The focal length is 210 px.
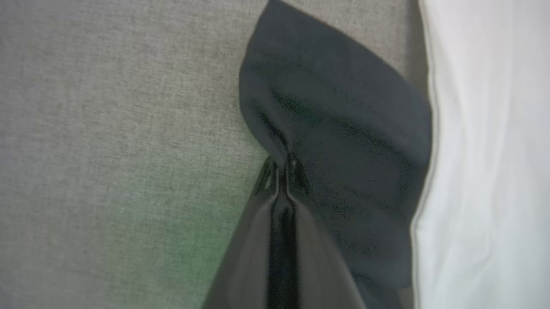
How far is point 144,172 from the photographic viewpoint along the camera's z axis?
113 millimetres

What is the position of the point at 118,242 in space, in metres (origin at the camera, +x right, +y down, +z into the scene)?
(-0.087, 0.055, 0.116)

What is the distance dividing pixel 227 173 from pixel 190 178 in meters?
0.020

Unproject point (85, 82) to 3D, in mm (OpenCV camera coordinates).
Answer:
(-102, -35, 112)

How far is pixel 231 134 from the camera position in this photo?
0.367 ft

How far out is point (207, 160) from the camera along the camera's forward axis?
4.43 inches

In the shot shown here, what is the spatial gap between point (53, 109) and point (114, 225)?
0.074 meters

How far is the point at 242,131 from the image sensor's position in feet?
0.366

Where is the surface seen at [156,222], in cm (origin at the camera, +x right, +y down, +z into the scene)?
(-6.4, 4.2, 11.5)

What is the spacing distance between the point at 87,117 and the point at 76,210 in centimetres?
5.4

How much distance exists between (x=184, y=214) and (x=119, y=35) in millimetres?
103

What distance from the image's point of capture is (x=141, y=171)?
11.3 centimetres

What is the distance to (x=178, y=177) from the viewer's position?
113mm

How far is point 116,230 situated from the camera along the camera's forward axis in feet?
0.378

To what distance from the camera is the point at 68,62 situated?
0.112 meters

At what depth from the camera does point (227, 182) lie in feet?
0.371

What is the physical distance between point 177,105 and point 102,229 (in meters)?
0.083

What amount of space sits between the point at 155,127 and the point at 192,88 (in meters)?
0.029
